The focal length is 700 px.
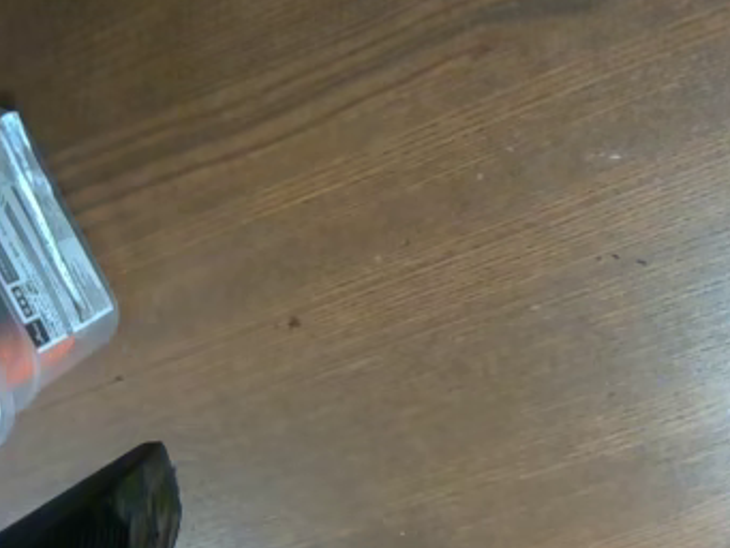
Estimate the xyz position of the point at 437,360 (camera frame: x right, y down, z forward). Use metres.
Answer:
(0.033, 0.038, 0.307)

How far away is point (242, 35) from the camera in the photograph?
0.287 m

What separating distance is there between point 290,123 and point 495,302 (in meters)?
0.116

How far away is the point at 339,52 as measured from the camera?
0.282 m

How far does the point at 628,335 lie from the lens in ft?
0.949

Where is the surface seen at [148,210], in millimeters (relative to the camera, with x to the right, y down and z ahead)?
(-93, -28, 314)

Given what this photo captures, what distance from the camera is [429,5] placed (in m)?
0.271

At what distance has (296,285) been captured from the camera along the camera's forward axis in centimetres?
31.0

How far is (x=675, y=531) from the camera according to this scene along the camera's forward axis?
0.308 m

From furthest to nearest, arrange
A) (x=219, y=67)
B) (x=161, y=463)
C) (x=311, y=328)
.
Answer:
(x=311, y=328) > (x=219, y=67) > (x=161, y=463)

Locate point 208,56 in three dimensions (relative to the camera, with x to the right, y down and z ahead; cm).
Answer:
(-6.4, -9.1, 29.2)

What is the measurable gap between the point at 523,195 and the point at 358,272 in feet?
0.256

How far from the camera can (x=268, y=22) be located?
28.4 cm

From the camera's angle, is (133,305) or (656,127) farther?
(133,305)

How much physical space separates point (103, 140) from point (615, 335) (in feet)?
0.772

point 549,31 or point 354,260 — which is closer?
point 549,31

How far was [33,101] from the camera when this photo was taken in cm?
31.1

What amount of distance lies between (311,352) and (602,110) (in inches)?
6.41

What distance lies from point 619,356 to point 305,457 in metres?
0.150

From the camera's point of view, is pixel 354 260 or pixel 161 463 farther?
pixel 354 260

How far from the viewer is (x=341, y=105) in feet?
0.942

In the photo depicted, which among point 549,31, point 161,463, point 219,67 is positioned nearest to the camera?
point 161,463

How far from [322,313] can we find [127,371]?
0.317ft
